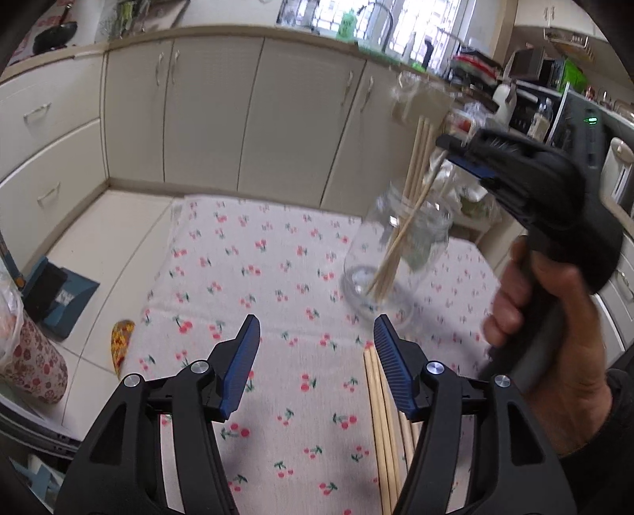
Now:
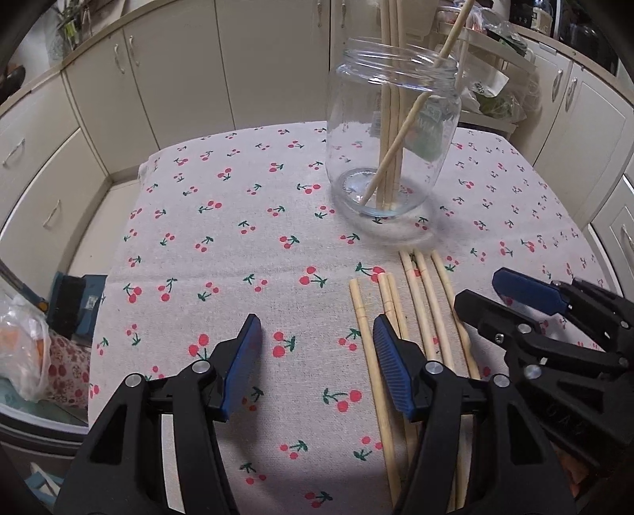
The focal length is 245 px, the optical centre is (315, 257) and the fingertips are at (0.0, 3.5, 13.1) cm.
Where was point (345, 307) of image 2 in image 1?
[348, 363]
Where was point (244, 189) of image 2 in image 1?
[278, 264]
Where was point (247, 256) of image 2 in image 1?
[282, 319]
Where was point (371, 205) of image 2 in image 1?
[369, 297]
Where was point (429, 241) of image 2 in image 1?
[404, 328]
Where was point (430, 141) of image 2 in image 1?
[419, 257]
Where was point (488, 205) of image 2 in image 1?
[449, 304]
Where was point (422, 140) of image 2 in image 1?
[414, 255]
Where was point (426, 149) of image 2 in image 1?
[415, 262]
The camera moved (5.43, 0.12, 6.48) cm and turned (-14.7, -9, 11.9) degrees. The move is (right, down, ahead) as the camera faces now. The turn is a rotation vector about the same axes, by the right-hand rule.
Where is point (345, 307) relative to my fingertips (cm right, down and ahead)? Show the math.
Same point in image 1: (348, 363)
Lens distortion: too large to triangulate
Depth ~ 13.4 cm
Right of the camera = (x - centre x) * depth / focal length = (345 - 315) * 13.4 / 245 = 1.6 cm
Down from the camera = (y - centre y) * depth / focal length = (307 - 257) * 13.4 / 245 = 2.7 cm
Offset = (right, down, depth) - fingertips = (1.6, 2.7, 13.4) - (0.0, 3.5, 13.1) = (1.6, -0.8, 0.3) cm
Between the fingers? maybe
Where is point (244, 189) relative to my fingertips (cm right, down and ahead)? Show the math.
Same point in image 1: (278, 264)
Lens distortion: small
Without the rotation = (278, 264) rotated by (14.7, 9, -11.9) degrees = (312, 204)
Shift in x = 312 - 244 = 68 px
Pixels from centre = 312 - 315 = -3 px
Depth = (focal length * move right - pixels from centre * move ahead) / shift = (245 * 5.43 - (-3) * 6.48) / 68 = (1330.35 - (-19.44)) / 68 = 1349.79 / 68 = 19.8 cm
Right of the camera ~ -6.1 cm
Down from the camera ~ -5.9 cm
Offset = (right, down, depth) - fingertips = (-6.1, -5.9, 19.8) - (0.0, 3.5, 13.1) = (-6.1, -9.4, 6.7) cm
Between the fingers? no
